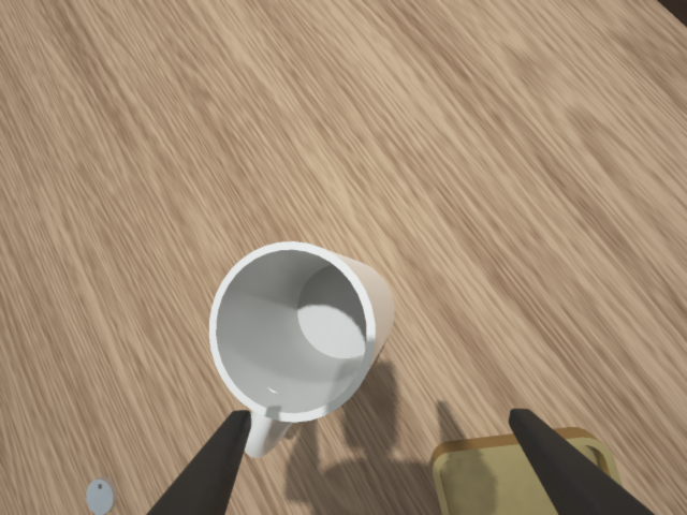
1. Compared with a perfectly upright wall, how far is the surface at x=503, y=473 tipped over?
Around 90°
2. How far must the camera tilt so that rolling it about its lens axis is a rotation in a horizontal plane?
Around 14°
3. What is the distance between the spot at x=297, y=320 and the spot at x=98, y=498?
Around 201mm
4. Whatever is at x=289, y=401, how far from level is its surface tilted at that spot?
Around 90°
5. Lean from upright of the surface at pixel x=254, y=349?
Around 0°
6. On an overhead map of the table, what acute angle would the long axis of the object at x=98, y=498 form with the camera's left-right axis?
Around 75°
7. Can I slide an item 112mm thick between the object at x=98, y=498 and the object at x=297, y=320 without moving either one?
Yes
